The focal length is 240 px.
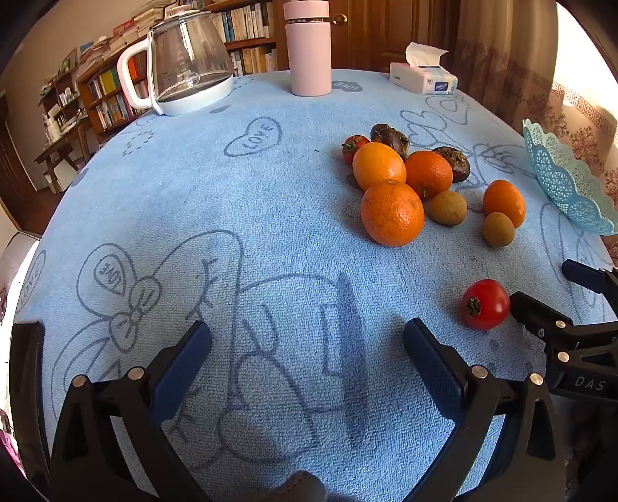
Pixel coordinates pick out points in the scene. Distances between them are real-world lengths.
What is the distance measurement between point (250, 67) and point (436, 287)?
1266 millimetres

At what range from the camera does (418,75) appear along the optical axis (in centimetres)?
30.1

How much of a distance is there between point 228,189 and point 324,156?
0.288 ft

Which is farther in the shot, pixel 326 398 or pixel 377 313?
pixel 377 313

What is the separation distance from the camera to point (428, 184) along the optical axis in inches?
5.70

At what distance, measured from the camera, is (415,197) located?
0.121m

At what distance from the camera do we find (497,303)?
8.9cm

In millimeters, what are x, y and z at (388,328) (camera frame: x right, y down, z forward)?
(40, 36, 107)

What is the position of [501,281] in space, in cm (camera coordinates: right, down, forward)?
(13.0, 1.8, 11.8)

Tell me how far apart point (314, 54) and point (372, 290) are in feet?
1.068

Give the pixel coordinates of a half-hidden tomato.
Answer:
(353,146)

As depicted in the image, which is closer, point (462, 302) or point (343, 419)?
point (343, 419)

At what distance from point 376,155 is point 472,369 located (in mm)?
135

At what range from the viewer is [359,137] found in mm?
169

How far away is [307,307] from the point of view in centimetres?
11.6

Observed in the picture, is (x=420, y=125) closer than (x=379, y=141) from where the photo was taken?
No

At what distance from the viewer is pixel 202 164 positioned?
19.8 centimetres

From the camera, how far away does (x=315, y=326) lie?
0.109m
